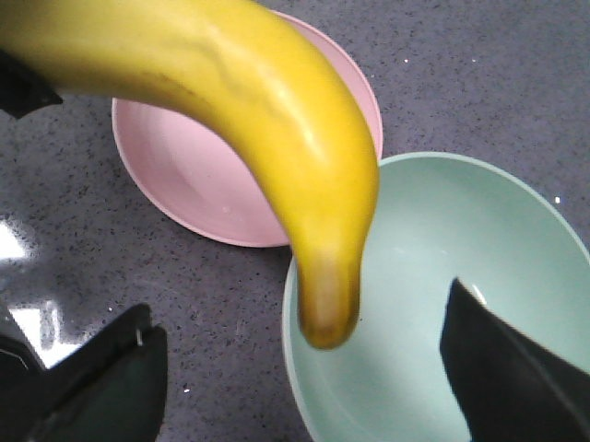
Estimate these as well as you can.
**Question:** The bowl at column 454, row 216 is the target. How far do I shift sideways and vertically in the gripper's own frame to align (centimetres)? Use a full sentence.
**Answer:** To line the gripper up with the bowl at column 454, row 216 in its own frame, it should move 10.6 cm to the right and 4.3 cm down.

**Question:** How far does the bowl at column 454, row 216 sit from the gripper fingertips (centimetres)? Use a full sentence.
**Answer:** The gap from the gripper tips to the bowl at column 454, row 216 is around 22.5 cm.

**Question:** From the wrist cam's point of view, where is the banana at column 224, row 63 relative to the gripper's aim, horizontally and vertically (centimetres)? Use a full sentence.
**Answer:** To center the banana at column 224, row 63 on the tool axis, the gripper moves 2.2 cm to the left and 6.5 cm up.

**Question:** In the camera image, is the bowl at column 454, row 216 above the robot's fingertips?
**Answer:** Yes.

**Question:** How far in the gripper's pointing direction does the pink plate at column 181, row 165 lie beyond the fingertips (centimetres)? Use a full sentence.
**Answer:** Counting only the direction the gripper points, the pink plate at column 181, row 165 is ahead of the jaw tips by 22.1 cm.

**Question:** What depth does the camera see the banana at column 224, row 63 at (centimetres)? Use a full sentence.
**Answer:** The banana at column 224, row 63 lies at roughly 12.4 cm from the camera.

